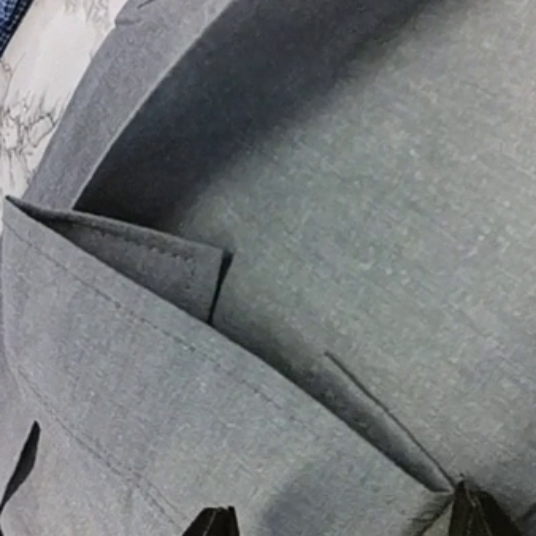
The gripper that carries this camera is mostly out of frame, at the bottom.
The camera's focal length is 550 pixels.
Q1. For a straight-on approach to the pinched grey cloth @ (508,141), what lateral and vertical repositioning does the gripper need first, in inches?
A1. Right by 1.3 inches, up by 2.5 inches

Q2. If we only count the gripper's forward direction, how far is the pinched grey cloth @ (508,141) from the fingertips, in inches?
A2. About 1.5 inches

